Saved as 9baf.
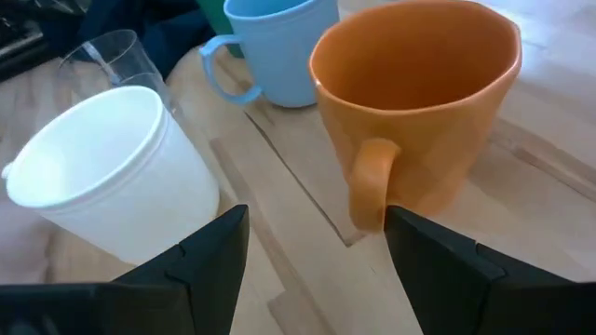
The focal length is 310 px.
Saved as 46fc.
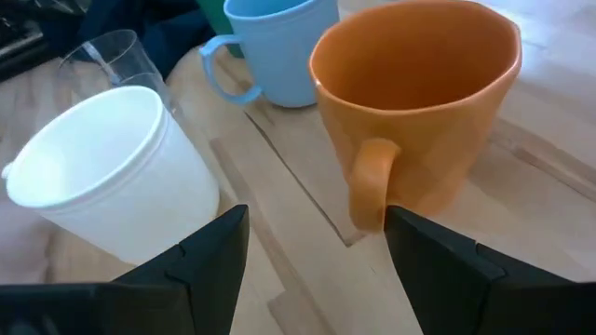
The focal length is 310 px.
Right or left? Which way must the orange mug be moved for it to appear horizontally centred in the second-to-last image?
left

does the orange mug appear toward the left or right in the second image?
right

